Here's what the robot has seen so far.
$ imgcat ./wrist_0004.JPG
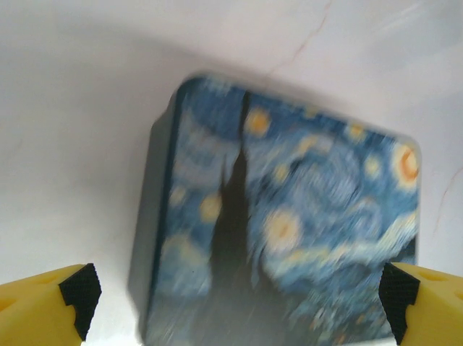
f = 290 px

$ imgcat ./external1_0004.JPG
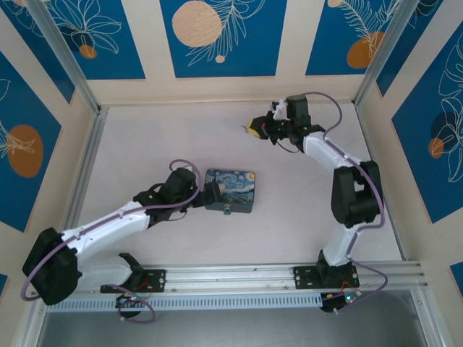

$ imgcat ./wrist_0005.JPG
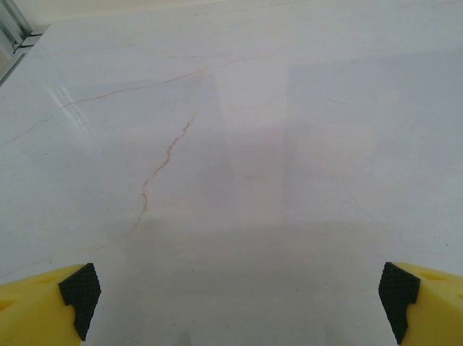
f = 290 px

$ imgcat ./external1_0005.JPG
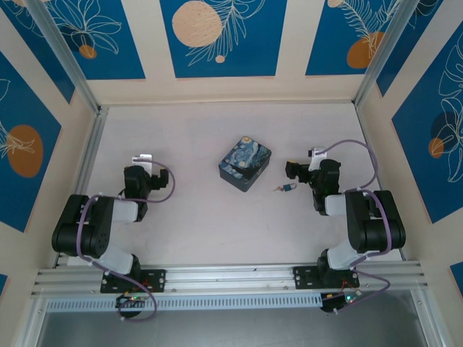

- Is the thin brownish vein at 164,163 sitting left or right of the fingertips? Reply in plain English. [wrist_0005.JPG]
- Left, as far as I can tell.
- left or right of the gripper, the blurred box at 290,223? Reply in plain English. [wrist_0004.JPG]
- Right, no doubt.
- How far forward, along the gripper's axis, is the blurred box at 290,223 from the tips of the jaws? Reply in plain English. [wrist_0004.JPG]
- The blurred box at 290,223: 0.051 m.
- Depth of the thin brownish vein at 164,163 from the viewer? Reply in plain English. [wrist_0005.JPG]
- That's 0.203 m.
